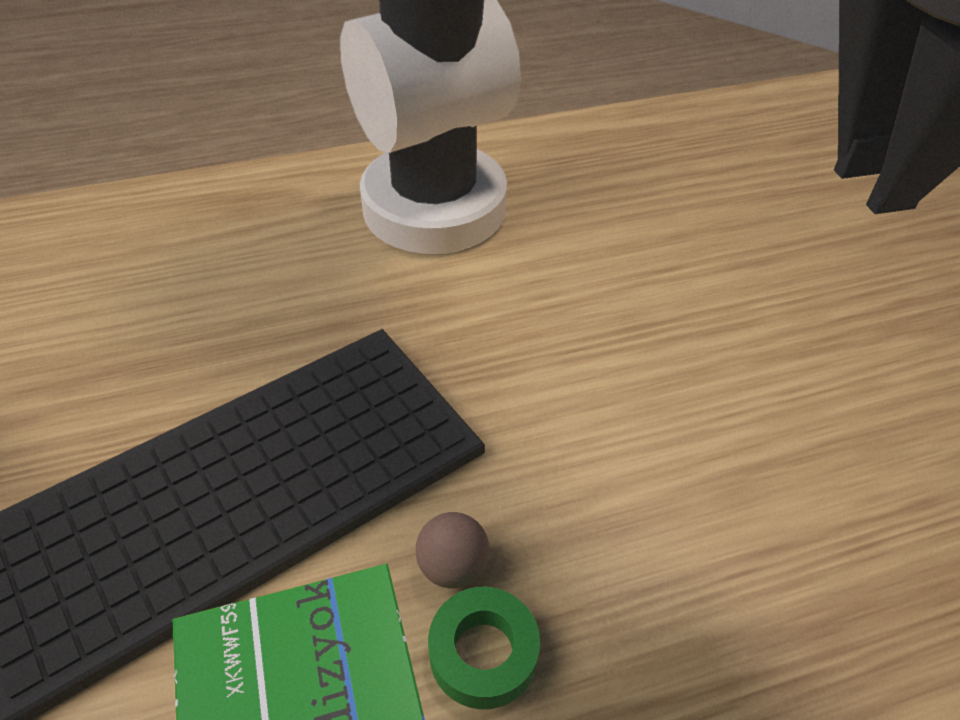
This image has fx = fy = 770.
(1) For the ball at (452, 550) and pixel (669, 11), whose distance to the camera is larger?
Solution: Probably pixel (669, 11).
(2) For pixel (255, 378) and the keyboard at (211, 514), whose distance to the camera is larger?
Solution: Probably pixel (255, 378).
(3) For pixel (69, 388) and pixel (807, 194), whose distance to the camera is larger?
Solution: Probably pixel (807, 194).
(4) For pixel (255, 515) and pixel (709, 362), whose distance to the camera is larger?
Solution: Probably pixel (709, 362).
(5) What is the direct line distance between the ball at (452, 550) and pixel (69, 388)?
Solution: approx 31.5 centimetres
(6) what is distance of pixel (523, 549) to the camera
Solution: Its depth is about 46.9 centimetres.
